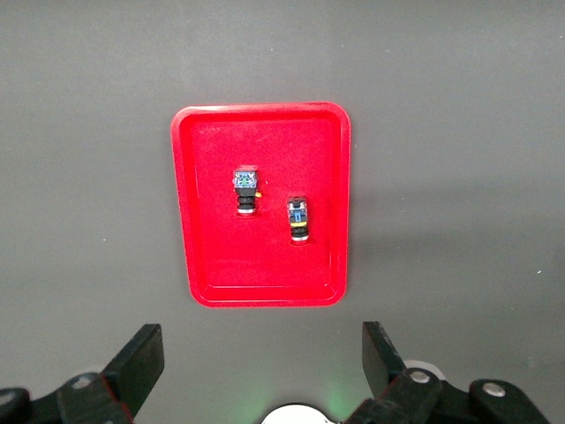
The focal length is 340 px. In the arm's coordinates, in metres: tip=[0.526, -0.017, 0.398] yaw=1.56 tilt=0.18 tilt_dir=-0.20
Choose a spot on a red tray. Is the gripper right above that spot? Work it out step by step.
Red tray: pixel (244, 262)
Where the gripper would land: (286, 189)
Gap right in the image ≈ -0.078 m
Gap up in the image ≈ -0.129 m
Image right, in the arm's axes = (cos(yaw), sin(yaw)) = (cos(1.56), sin(1.56)) = (0.011, 1.000)
Image up, in the arm's axes = (-sin(yaw), cos(yaw)) = (-1.000, 0.011)
Move = gap right × image right + gap up × image up = -0.078 × (0.011, 1.000) + (-0.129) × (-1.000, 0.011) = (0.128, -0.079) m
Goal = tip + move = (0.526, -0.017) + (0.128, -0.079) = (0.654, -0.096) m
Length of the move = √(0.128² + (-0.079)²) = 0.150 m
Lined up (within 0.02 m)? 0.150 ≥ 0.02, so no
